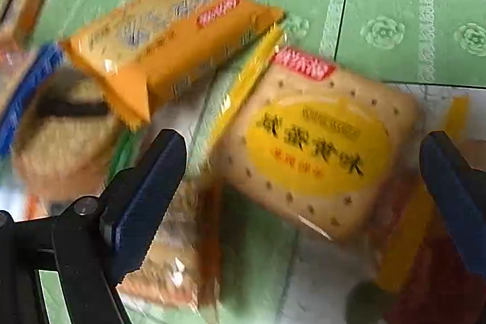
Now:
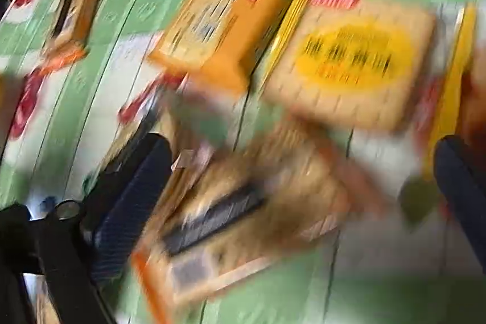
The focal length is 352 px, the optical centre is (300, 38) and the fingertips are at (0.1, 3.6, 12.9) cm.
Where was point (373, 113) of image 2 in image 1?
[330, 215]
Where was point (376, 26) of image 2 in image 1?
[349, 108]
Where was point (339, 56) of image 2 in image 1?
[300, 139]
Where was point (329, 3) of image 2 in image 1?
[298, 66]
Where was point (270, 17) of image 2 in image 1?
[214, 48]
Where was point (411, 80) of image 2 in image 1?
[379, 184]
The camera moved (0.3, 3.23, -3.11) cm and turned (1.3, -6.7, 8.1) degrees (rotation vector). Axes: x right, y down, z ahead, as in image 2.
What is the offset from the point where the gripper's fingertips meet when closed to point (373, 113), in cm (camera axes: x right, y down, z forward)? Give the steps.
Match in image 1: (330, 215)
Lens distortion: too large to triangulate
Depth by eye ≈ 14.1 cm
Right of the camera = (x - centre x) * depth / focal length = (373 - 300) * 14.1 / 352 = 2.9 cm
Down from the camera = (y - centre y) * depth / focal length = (113 - 38) * 14.1 / 352 = 3.0 cm
Offset = (right, down, depth) - fingertips = (2.9, 3.0, 14.1) - (0.1, 3.6, 12.9) = (2.8, -0.6, 1.2) cm
If I closed now, would that point be between the fingertips? maybe
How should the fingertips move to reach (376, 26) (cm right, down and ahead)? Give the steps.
Match in image 1: (349, 108)
Lens distortion: small
With the camera's turn undone = (349, 108) rotated by (-1.3, 6.7, -8.1) degrees = (402, 107)
Shift in y = 107 - 26 = 81 px
Pixels from centre = 107 - 38 = 69 px
Depth = (focal length * move down - pixels from centre * move ahead) / shift = (352 * 3.23 - 69 * (-3.11)) / 81 = (1136.96 - (-214.59)) / 81 = 1351.55 / 81 = 16.7 cm
Right of the camera = (x - centre x) * depth / focal length = (376 - 300) * 16.7 / 352 = 3.6 cm
Down from the camera = (y - centre y) * depth / focal length = (26 - 38) * 16.7 / 352 = -0.6 cm
Offset = (right, down, depth) - fingertips = (3.6, -0.6, 16.7) - (0.1, 3.6, 12.9) = (3.5, -4.2, 3.8) cm
If I closed now, would that point be between the fingertips? no
